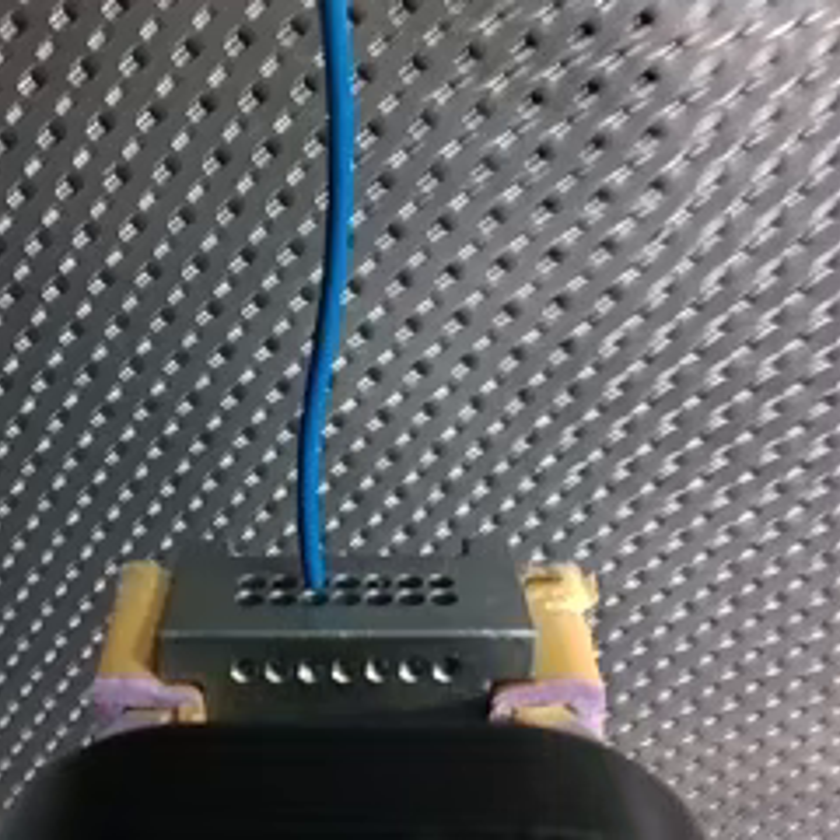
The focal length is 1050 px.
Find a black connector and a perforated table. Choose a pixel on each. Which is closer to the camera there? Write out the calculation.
Black connector: pixel (327, 614), depth ≈ 11.4 cm
Perforated table: pixel (729, 264), depth ≈ 40.6 cm
Depths: 11.4 < 40.6
Closer: black connector
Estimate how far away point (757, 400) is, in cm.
43.2
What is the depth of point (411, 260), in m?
0.416
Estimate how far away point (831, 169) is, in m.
0.385
